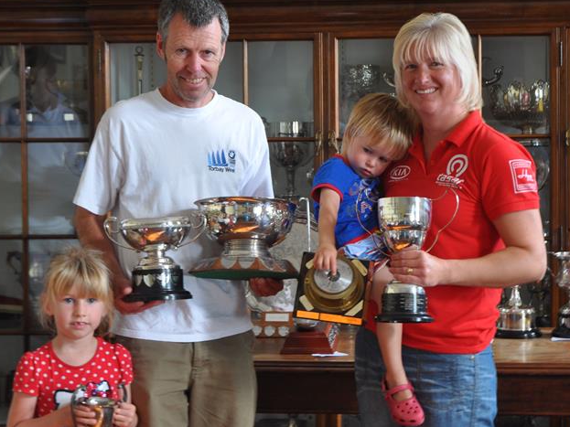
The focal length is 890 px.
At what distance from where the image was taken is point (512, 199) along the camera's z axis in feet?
5.05

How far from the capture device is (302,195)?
3.49m

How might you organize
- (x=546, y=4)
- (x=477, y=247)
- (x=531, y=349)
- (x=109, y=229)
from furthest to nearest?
(x=546, y=4) > (x=531, y=349) > (x=109, y=229) > (x=477, y=247)

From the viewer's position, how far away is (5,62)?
3.56 meters

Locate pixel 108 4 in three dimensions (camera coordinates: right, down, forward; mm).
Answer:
(-659, -782, 3349)

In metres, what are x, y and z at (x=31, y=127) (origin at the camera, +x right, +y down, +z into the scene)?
(-1.00, -0.34, 3.55)

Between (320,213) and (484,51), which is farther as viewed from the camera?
(484,51)

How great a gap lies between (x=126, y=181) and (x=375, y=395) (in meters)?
0.70

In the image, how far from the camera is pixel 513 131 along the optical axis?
11.2ft

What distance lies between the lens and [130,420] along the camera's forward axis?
189 centimetres

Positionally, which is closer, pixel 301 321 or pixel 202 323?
pixel 202 323

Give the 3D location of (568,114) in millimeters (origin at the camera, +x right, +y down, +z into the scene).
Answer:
(1064, -371, 3332)

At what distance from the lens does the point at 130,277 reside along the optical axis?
6.55 ft

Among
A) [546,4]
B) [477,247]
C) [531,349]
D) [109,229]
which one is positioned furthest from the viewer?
[546,4]

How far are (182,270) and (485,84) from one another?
191 centimetres

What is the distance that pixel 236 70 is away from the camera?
3459 millimetres

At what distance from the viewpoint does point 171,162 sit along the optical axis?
1920 mm

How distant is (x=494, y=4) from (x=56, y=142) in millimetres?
1764

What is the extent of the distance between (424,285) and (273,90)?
6.64 ft

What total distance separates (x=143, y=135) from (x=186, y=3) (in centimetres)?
30

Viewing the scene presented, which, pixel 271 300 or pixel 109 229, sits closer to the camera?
pixel 109 229

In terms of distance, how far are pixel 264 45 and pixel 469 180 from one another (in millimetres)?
1968

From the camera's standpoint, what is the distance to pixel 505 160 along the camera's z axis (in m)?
1.56
